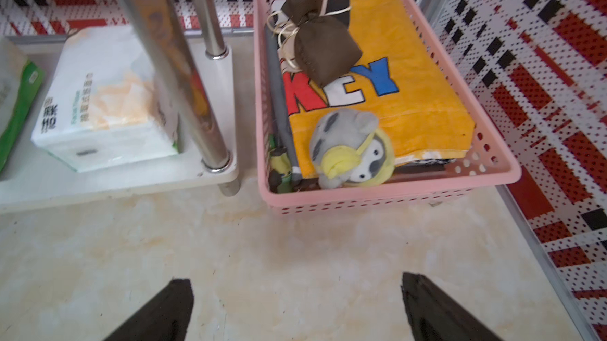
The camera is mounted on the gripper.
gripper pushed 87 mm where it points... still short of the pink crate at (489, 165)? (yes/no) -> Yes
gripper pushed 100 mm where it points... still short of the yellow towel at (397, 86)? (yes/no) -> Yes
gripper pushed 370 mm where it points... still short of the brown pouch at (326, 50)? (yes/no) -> No
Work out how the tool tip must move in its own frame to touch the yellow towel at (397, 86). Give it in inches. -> Right: 4.7 in; up: 1.7 in; forward: 9.0 in
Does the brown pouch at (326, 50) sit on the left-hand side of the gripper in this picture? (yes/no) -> No
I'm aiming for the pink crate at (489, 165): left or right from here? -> Right
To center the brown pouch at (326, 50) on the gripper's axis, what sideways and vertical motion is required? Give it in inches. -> Right: 1.3 in; up: 3.1 in
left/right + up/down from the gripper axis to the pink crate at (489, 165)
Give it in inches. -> Right: 8.4 in; down: 1.1 in
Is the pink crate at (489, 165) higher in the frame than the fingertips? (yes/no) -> Yes
